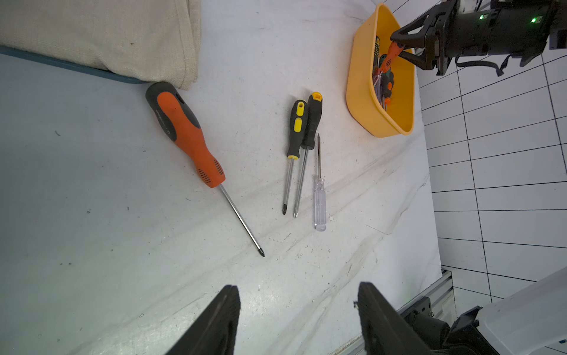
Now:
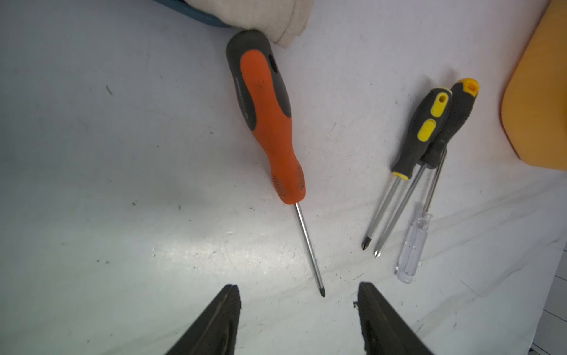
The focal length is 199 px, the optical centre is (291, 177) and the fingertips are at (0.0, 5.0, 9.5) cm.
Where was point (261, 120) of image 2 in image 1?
[179, 132]
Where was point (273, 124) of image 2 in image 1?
[188, 133]
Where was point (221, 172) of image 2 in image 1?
[157, 177]
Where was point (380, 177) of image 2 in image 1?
[281, 162]
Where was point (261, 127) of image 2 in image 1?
[180, 137]
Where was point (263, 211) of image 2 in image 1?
[197, 200]
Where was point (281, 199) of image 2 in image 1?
[208, 185]
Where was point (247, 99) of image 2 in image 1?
[167, 121]
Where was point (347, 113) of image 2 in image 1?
[243, 124]
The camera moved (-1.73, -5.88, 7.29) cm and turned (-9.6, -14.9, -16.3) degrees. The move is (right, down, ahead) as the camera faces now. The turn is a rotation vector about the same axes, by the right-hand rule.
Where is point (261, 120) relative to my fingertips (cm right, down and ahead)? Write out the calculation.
In image 1: (179, 132)
Lens distortion: small
With the camera's turn undone = (179, 132) rotated by (9.6, 14.9, 16.3) degrees = (255, 80)
Disparity in y = 80 − 120 = -40 px
Pixels from centre = 80 − 177 = -97 px
Depth = (focal length × move down − pixels from centre × move ahead) / disparity = (199 × (-5.88) − (-97) × 7.29) / (-40) = (-1170.12 − (-707.13)) / (-40) = -462.99 / (-40) = 11.6 cm
Right of the camera ≈ -1.7 cm
Down from the camera ≈ -3.1 cm
From the fingertips = (right, down, depth) − fingertips = (-1.7, -3.1, 11.6) − (0.0, 5.0, 9.5) = (-1.7, -8.1, 2.1) cm
Between the fingers? no
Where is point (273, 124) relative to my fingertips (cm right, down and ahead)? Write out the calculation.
In image 1: (188, 133)
Lens distortion: small
With the camera's turn undone = (188, 133) rotated by (9.6, 14.9, 16.3) degrees = (262, 82)
Disparity in y = 82 − 124 = -42 px
Pixels from centre = 82 − 177 = -95 px
Depth = (focal length × move down − pixels from centre × move ahead) / disparity = (199 × (-5.88) − (-95) × 7.29) / (-42) = (-1170.12 − (-692.55)) / (-42) = -477.57 / (-42) = 11.4 cm
Right of the camera ≈ -1.1 cm
Down from the camera ≈ -2.9 cm
From the fingertips = (right, down, depth) − fingertips = (-1.1, -2.9, 11.4) − (0.0, 5.0, 9.5) = (-1.1, -7.9, 1.9) cm
Between the fingers? no
